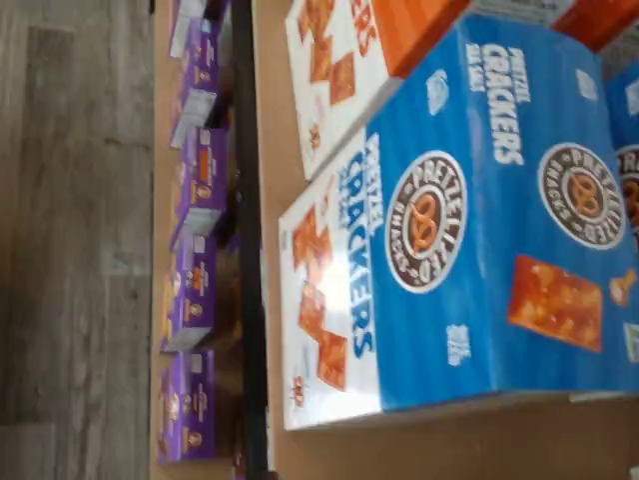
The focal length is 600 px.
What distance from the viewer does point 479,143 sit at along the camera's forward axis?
0.711ft

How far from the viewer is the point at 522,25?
0.783 ft

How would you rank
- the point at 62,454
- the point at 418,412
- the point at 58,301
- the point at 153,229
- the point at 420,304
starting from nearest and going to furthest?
1. the point at 420,304
2. the point at 418,412
3. the point at 62,454
4. the point at 58,301
5. the point at 153,229

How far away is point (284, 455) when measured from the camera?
364 mm

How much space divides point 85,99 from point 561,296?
3.766 feet

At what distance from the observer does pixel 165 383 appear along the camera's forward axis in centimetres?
90.6

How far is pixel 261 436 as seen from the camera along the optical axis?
0.388 m

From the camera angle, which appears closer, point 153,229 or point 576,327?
point 576,327

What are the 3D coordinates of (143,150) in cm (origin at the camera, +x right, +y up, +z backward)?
(-35.8, 19.5, -117.2)

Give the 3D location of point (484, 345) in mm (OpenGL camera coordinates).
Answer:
(50, -30, -194)

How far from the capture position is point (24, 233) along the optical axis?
1.039m

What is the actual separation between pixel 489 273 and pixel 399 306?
2.21 inches

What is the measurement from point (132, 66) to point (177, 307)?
2.012ft

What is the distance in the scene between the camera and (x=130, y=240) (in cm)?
110.3

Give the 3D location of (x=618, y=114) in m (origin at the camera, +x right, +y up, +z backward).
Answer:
(0.147, 0.069, -0.307)

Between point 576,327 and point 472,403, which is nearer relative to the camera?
point 576,327

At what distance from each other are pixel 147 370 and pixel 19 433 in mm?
210

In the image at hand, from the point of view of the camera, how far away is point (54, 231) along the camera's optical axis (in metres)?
1.060

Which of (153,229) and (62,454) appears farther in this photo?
(153,229)

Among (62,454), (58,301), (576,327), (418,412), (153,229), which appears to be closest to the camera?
(576,327)

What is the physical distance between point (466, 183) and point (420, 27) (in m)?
0.114

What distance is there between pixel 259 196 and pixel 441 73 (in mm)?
231

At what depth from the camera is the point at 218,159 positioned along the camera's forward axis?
0.918 metres
